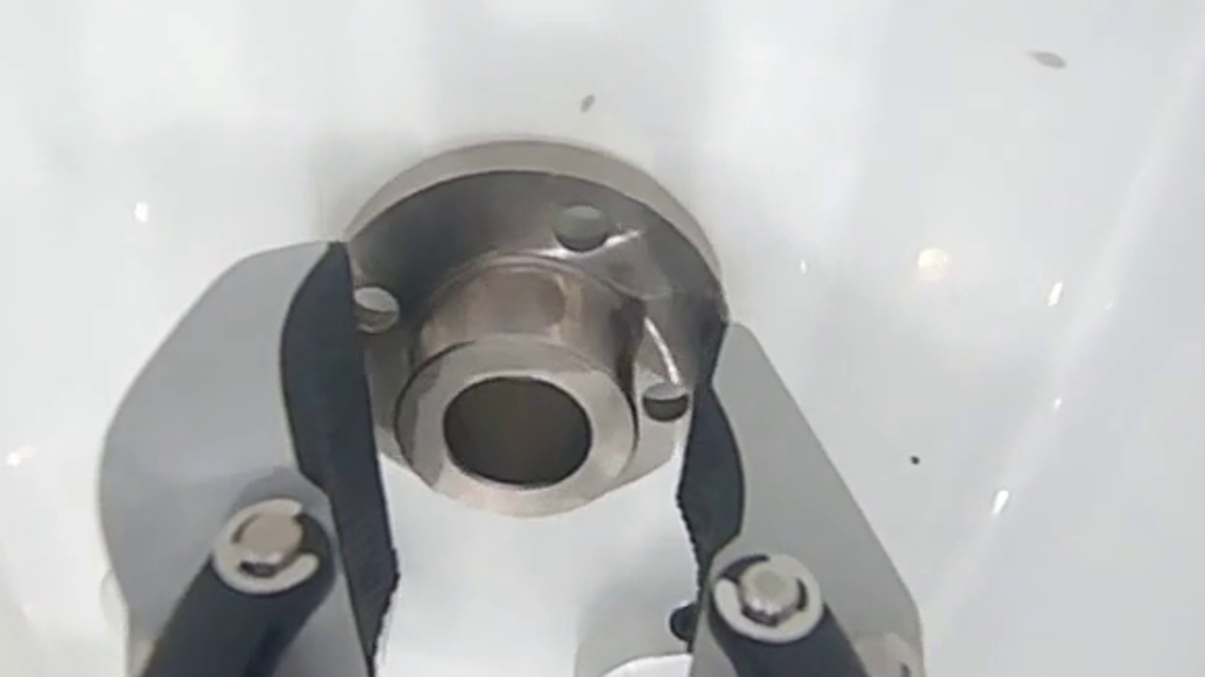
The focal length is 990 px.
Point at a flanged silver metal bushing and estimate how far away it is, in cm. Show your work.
Pixel: (531, 292)
Edge pixels: (511, 143), (574, 508)
Apparent size = sqrt((574 - 511)^2 + (508 - 143)^2) = 370 px
True size: about 4.9 cm
Distance from the camera = focal length * true size / apparent size = 990 * 4.9 / 370 = 13.1 cm
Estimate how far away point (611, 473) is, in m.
0.131
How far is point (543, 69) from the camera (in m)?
0.119
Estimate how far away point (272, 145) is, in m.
0.128
